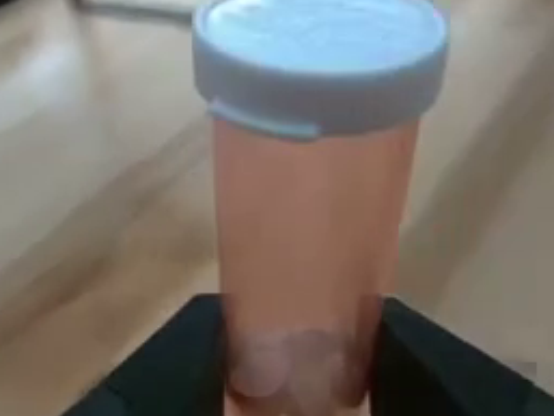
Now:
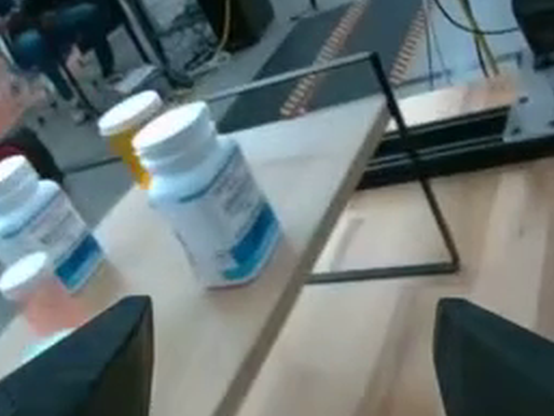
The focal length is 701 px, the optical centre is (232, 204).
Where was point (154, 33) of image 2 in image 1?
out of view
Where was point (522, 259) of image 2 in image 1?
[496, 55]
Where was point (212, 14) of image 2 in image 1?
out of view
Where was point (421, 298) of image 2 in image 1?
hidden
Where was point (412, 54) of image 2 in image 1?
out of view
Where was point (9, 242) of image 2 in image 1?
out of view
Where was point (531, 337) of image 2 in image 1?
on the gripper
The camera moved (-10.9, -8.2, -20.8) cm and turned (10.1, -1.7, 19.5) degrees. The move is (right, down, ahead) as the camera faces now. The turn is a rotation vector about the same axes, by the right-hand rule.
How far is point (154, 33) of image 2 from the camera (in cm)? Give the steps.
Same point in image 1: out of view, so can't triangulate
Depth by eye: about 424.9 cm
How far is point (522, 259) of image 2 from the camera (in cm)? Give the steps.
Same point in image 1: (496, 55)
Lens distortion: small
With the camera's turn undone = (496, 55) rotated by (-10.1, 1.7, -19.5) degrees = (468, 97)
Shift in y = 97 - 259 = -162 px
Pixels from centre = 97 - 204 = -107 px
Depth = (focal length * move down - pixels from centre * move ahead) / shift = (701 * (-8.2) - (-107) * (-20.8)) / (-162) = (-5748.2 - 2225.6) / (-162) = -7973.8 / (-162) = 49.2 cm
